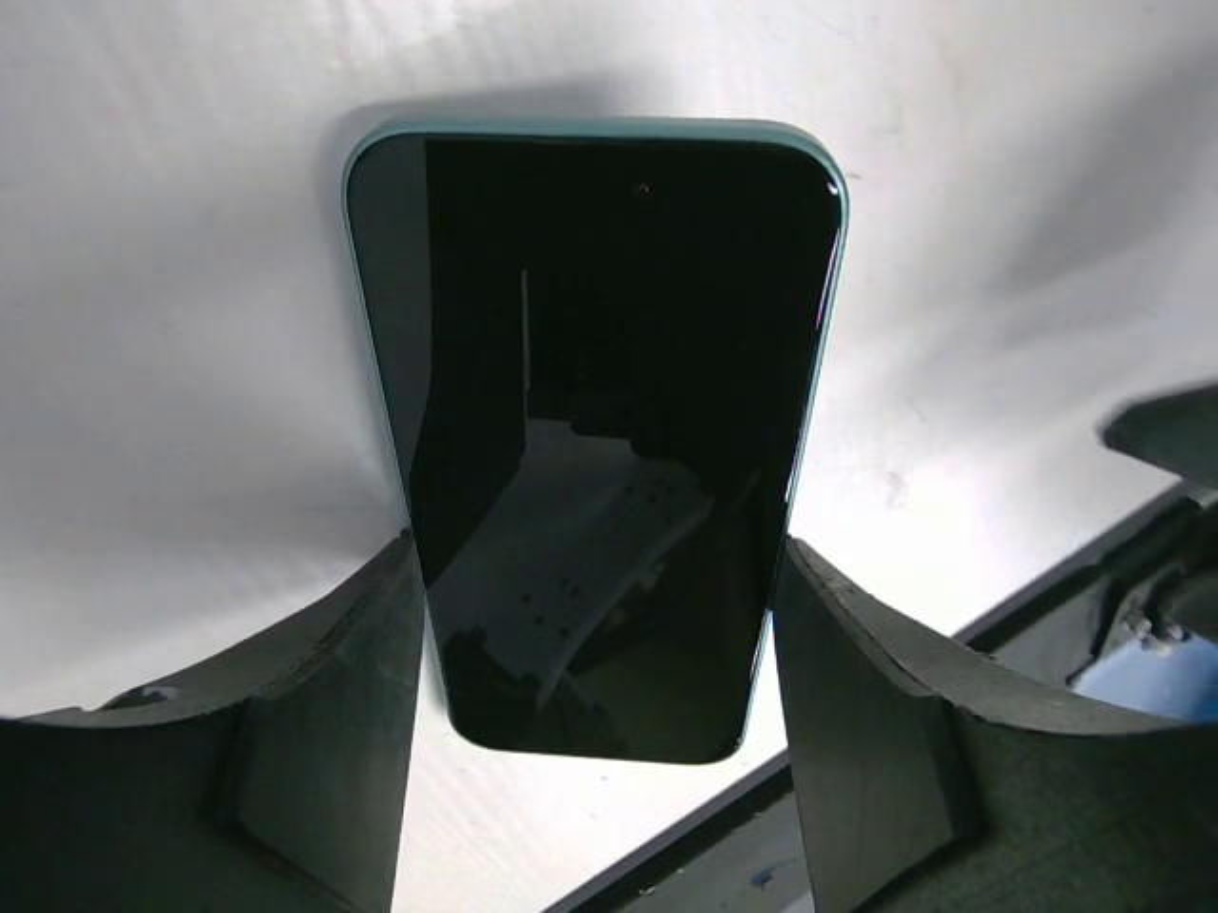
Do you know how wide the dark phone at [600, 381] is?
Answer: Probably around 6.8 centimeters.
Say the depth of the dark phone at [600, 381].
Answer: It's roughly 11.6 centimeters from the lens.
